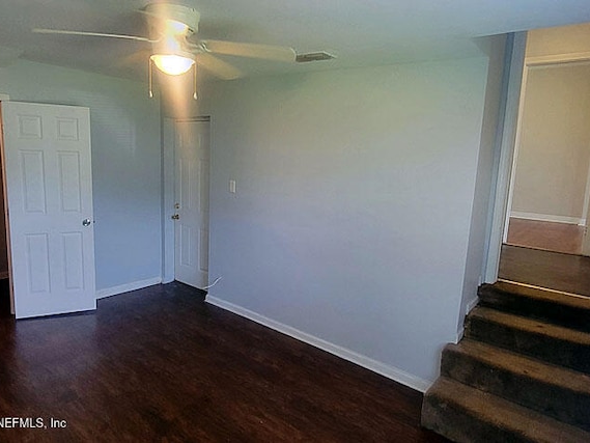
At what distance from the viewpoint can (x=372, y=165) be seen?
293 centimetres

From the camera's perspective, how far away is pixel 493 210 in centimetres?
292

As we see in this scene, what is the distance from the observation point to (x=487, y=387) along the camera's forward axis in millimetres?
2474

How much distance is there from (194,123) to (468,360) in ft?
11.2

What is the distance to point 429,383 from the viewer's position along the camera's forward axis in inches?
111

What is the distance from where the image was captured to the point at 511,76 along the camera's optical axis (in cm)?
278

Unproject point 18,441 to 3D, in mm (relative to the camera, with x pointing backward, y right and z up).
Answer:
(-2140, -1515, -1203)

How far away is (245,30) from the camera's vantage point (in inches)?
85.1

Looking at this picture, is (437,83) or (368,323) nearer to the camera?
(437,83)

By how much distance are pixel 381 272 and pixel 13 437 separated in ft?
8.13

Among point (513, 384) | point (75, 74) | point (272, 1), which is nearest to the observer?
point (272, 1)

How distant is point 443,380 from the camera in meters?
2.59

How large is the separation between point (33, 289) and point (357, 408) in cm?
305

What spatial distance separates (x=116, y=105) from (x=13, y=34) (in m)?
1.61

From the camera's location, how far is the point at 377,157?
9.50ft

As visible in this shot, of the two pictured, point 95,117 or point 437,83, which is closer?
point 437,83

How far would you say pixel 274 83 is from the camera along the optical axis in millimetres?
3438

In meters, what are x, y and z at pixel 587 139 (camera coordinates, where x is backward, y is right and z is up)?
(-5.88, 4.20, 1.18)

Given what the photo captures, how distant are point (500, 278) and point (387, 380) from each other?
117cm

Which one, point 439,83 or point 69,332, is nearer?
point 439,83

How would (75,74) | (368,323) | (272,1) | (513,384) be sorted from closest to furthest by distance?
1. (272,1)
2. (513,384)
3. (368,323)
4. (75,74)

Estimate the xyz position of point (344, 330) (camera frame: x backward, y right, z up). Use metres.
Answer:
(-3.23, 0.40, -0.88)

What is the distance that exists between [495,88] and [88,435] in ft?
10.7
